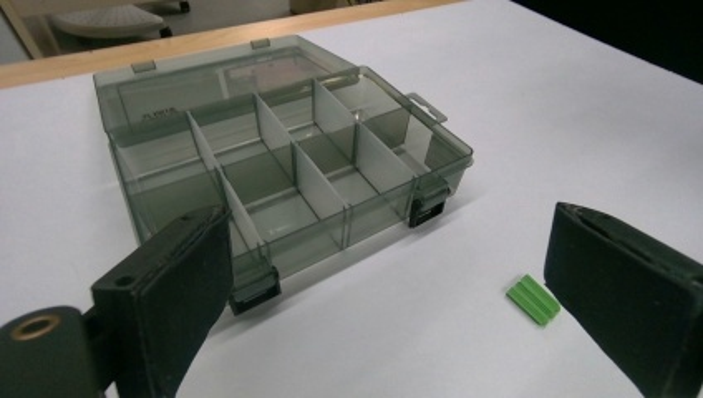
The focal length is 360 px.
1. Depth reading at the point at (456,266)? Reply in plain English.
Relative to the camera, the point at (456,266) sits at a depth of 22.1 centimeters.
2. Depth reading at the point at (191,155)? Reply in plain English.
Relative to the camera, the point at (191,155) sits at a depth of 26.7 centimeters.
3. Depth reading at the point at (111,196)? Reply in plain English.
Relative to the camera, the point at (111,196) sits at a depth of 24.0 centimeters.
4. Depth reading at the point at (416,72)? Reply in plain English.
Relative to the camera, the point at (416,72) sits at a depth of 38.3 centimeters.
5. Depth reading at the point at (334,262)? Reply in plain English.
Relative to the camera, the point at (334,262) sits at a depth of 21.7 centimeters.
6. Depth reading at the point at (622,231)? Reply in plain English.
Relative to the camera, the point at (622,231) sits at a depth of 7.5 centimeters.
